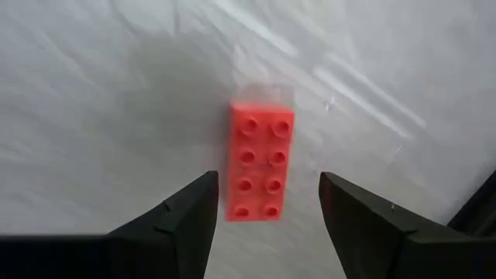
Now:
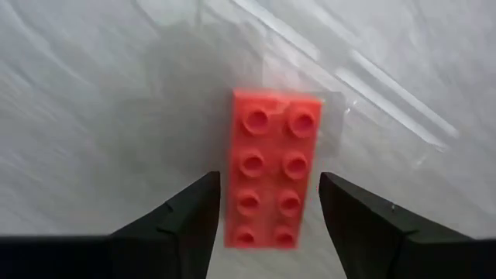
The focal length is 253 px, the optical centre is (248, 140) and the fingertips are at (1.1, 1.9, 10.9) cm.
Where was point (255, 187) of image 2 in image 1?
[249, 174]
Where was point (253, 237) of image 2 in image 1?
[248, 211]
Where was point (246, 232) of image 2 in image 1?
[242, 207]
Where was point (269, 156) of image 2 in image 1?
[259, 151]
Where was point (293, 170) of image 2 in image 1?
[276, 161]
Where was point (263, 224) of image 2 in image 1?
[255, 201]
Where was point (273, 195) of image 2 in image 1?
[262, 179]
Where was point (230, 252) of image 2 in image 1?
[230, 224]
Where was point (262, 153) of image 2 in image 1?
[254, 149]
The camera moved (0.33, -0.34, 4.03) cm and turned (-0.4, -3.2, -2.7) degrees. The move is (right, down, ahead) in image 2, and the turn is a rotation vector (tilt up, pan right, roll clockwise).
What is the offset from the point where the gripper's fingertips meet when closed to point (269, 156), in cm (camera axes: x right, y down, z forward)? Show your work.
Match in image 1: (259, 151)
Lens distortion: small
Without the rotation = (259, 151) rotated by (0.4, 3.2, 2.7) degrees = (273, 150)
Disparity in y = 150 − 156 = -6 px, too small to triangulate
Depth ≈ 9.1 cm
Right of the camera = (x − centre x) × depth / focal length = (269 − 248) × 9.1 / 253 = 0.8 cm
Down from the camera = (y − centre y) × depth / focal length = (156 − 140) × 9.1 / 253 = 0.6 cm
From the fingertips = (right, down, depth) − fingertips = (0.8, 0.6, 9.1) − (1.1, 1.9, 10.9) = (-0.3, -1.3, -1.8) cm
Between the fingers? no
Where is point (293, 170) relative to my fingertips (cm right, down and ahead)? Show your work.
Match in image 1: (276, 161)
Lens distortion: small
Without the rotation = (276, 161) rotated by (0.4, 3.2, 2.7) degrees = (289, 161)
Disparity in y = 161 − 170 = -9 px, too small to triangulate
Depth ≈ 9.2 cm
Right of the camera = (x − centre x) × depth / focal length = (293 − 248) × 9.2 / 253 = 1.6 cm
Down from the camera = (y − centre y) × depth / focal length = (170 − 140) × 9.2 / 253 = 1.1 cm
From the fingertips = (right, down, depth) − fingertips = (1.6, 1.1, 9.2) − (1.1, 1.9, 10.9) = (0.5, -0.8, -1.7) cm
Between the fingers? maybe
